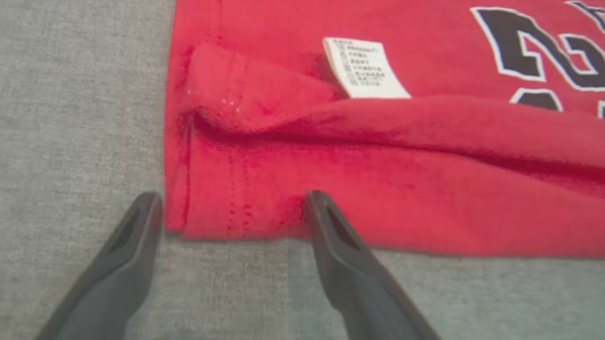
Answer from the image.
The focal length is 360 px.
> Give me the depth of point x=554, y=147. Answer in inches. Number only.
5.8
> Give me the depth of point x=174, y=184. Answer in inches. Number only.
4.1
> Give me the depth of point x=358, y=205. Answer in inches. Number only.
4.8
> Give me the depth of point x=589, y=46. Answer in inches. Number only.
8.2
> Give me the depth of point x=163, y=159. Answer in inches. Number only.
4.3
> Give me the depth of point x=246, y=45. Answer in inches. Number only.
5.3
